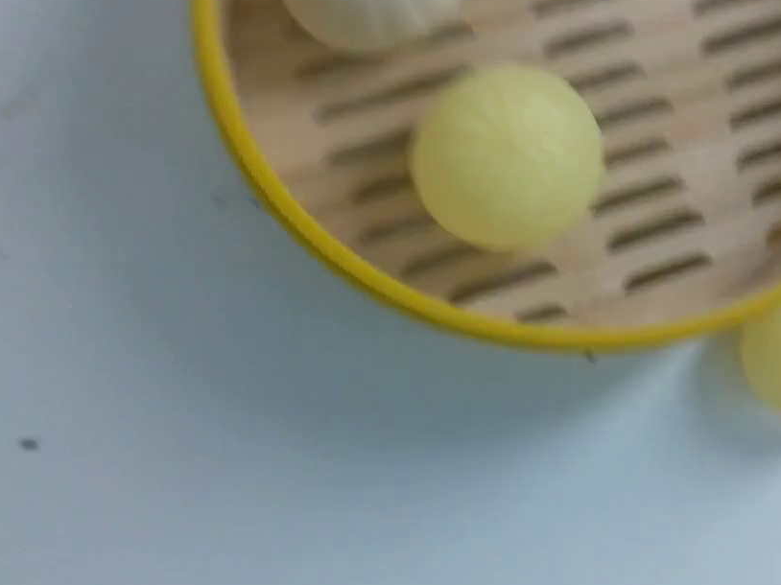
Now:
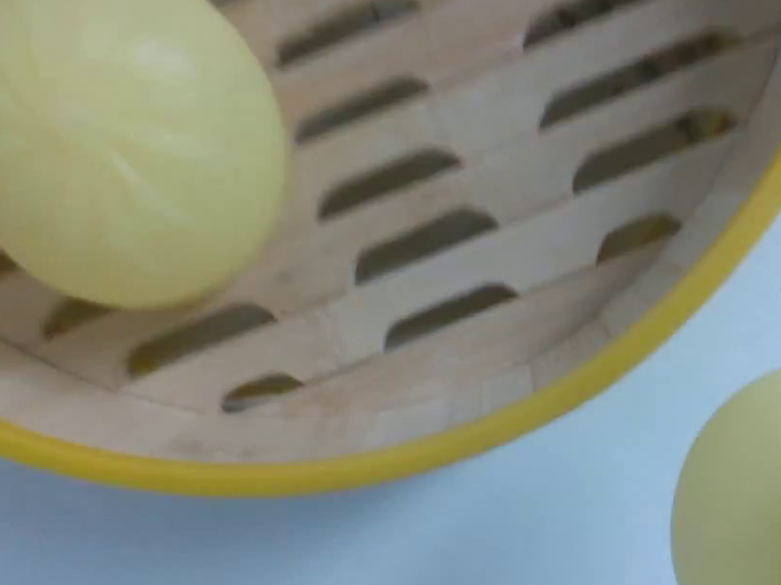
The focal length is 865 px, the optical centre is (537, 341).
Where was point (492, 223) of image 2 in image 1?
[701, 220]
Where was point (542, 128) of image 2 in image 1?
[738, 171]
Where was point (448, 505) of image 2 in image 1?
[632, 442]
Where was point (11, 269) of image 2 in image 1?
[394, 245]
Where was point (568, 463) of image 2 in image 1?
[716, 413]
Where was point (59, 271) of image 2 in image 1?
[476, 230]
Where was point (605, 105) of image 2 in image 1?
[775, 157]
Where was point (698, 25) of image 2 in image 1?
out of view
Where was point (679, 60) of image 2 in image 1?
out of view
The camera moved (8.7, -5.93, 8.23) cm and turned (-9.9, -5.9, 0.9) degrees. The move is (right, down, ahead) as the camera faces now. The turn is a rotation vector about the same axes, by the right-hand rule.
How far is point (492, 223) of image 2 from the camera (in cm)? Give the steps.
Same point in image 1: (701, 220)
Lens distortion: small
Without the rotation = (701, 220) rotated by (9.9, 5.9, -0.9) degrees = (801, 53)
Disparity in x = 801 − 492 = 309 px
Pixels from centre = 801 − 537 = 264 px
Depth = (focal length × move right − pixels from centre × move ahead) / disparity = (865 × 8.7 − 264 × 8.23) / 309 = (7525.5 − 2172.72) / 309 = 5352.78 / 309 = 17.3 cm
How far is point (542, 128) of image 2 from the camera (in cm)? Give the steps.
Same point in image 1: (738, 171)
Lens distortion: small
Without the rotation = (738, 171) rotated by (9.9, 5.9, -0.9) degrees = (844, -4)
Disparity in x = 844 − 542 = 302 px
Pixels from centre = 844 − 537 = 307 px
Depth = (focal length × move right − pixels from centre × move ahead) / disparity = (865 × 8.7 − 307 × 8.23) / 302 = (7525.5 − 2526.61) / 302 = 4998.89 / 302 = 16.6 cm
